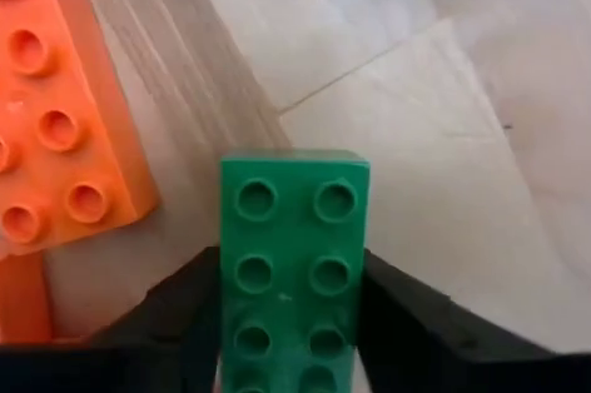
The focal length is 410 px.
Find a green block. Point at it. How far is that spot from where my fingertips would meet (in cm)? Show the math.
Where the fingertips would meet: at (292, 262), depth: about 10.9 cm
Green block: at (293, 190), depth: about 8.1 cm
Forward = object depth - fingertip depth = 8.1 - 10.9 = -2.8 cm
Right of the fingertips: about -0.2 cm
Down from the fingertips: about -1.9 cm
Total distance = sqrt(forward^2 + right^2 + down^2) = sqrt((-2.8)^2 + (-0.2)^2 + (-1.9)^2) = 3.4 cm
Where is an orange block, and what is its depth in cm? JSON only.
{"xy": [1, 16], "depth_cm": 7.9}
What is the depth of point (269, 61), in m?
0.088
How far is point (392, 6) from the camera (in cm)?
8.5
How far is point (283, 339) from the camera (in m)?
0.088
